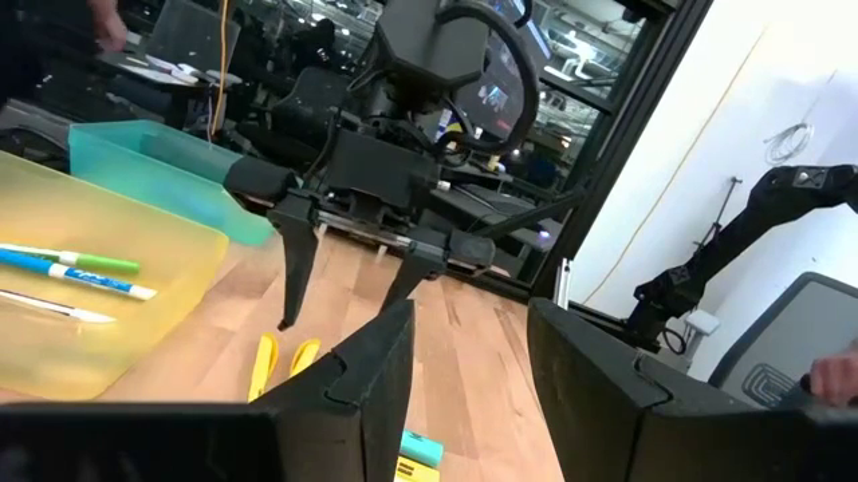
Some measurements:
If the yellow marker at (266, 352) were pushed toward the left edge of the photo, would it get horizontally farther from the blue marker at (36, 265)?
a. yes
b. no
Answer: b
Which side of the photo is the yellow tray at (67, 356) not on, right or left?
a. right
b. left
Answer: a
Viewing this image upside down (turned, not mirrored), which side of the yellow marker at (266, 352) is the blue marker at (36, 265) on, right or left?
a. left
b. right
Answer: b
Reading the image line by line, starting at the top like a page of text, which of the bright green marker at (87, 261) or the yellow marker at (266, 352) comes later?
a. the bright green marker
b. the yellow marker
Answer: b
